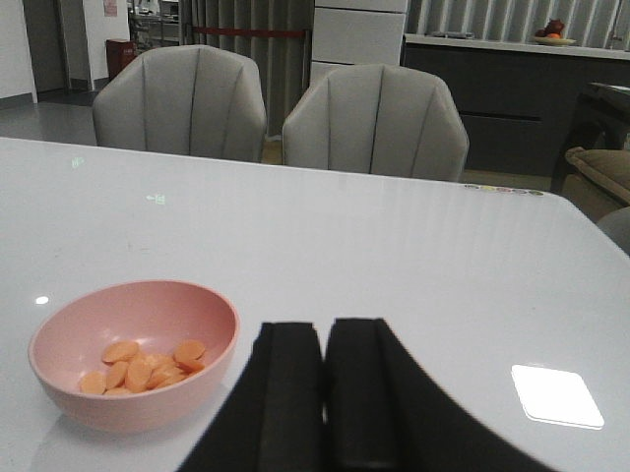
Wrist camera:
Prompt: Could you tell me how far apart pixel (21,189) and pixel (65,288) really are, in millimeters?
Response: 324mm

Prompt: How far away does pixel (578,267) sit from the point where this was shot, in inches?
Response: 23.6in

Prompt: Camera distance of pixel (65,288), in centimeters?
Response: 47.8cm

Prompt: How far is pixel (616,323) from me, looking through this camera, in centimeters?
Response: 49.2cm

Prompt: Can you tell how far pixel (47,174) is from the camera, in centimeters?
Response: 78.3cm

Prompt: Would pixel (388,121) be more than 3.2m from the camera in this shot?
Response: No

